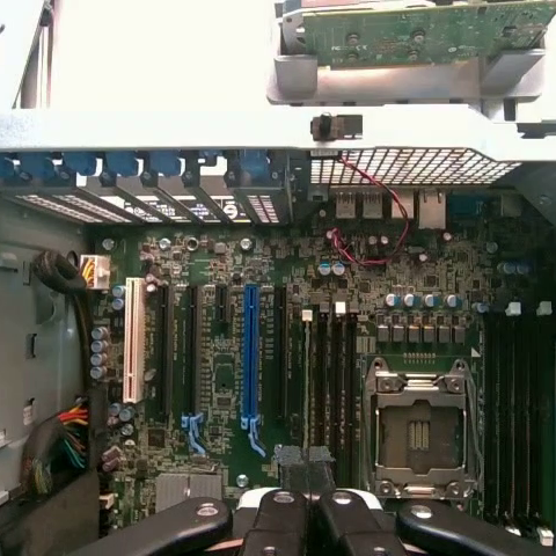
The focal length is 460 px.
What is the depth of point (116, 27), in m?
0.352
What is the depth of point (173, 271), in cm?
32.6
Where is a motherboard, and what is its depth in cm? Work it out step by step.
Position in the image: (248, 344)
Edge pixels: (95, 366), (551, 359)
Apparent size = √((551 − 95)² + (366 − 359)²) = 456 px
Actual size ≈ 31.6 cm
Depth = focal length × actual size ÷ apparent size = 460 × 31.6 ÷ 456 = 31.9 cm
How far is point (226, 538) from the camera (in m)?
0.084
